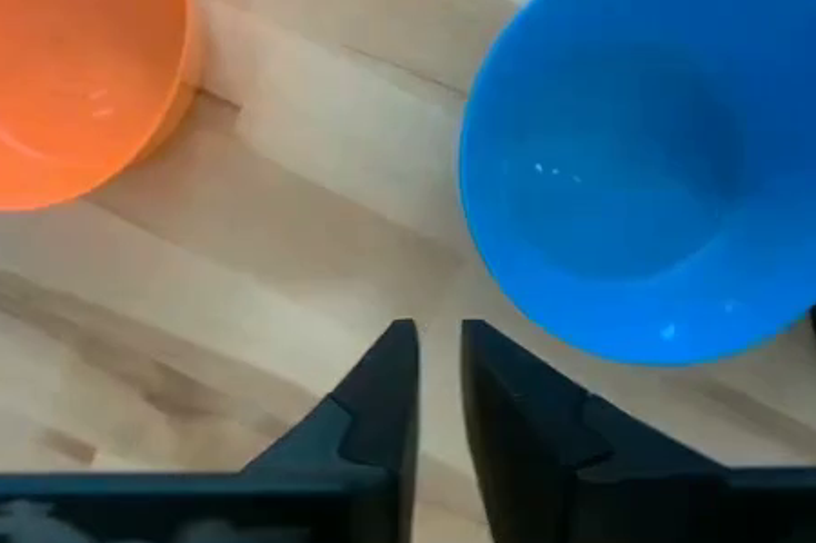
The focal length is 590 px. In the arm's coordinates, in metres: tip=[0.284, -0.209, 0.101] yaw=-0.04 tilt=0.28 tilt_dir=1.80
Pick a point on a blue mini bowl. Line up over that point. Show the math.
Blue mini bowl: at (675, 153)
Where the gripper would land: (446, 273)
Offset right in the picture ≈ 0.081 m
Offset up in the picture ≈ 0.044 m
Picture right, in the arm's axes = (cos(yaw), sin(yaw)) = (cos(-0.04), sin(-0.04)) = (0.999, -0.040)
Picture up, in the arm's axes = (-sin(yaw), cos(yaw)) = (0.040, 0.999)
Move = offset right × picture right + offset up × picture up = 0.081 × (0.999, -0.040) + 0.044 × (0.040, 0.999) = (0.083, 0.041) m
Goal = tip + move = (0.284, -0.209) + (0.083, 0.041) = (0.367, -0.168) m
Distance to move = √(0.083² + 0.041²) = 0.093 m
Lined up before moving (within 0.02 m)? 0.093 ≥ 0.02, so no
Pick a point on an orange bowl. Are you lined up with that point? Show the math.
Orange bowl: at (8, 48)
Where the gripper would land: (446, 273)
Offset right in the picture ≈ -0.159 m
Offset up in the picture ≈ 0.083 m
Picture right, in the arm's axes = (cos(yaw), sin(yaw)) = (cos(-0.04), sin(-0.04)) = (0.999, -0.040)
Picture up, in the arm's axes = (-sin(yaw), cos(yaw)) = (0.040, 0.999)
Move = offset right × picture right + offset up × picture up = -0.159 × (0.999, -0.040) + 0.083 × (0.040, 0.999) = (-0.156, 0.089) m
Goal = tip + move = (0.284, -0.209) + (-0.156, 0.089) = (0.128, -0.120) m
Distance to move = √((-0.156)² + 0.089²) = 0.180 m
Lined up (within 0.02 m)? 0.180 ≥ 0.02, so no
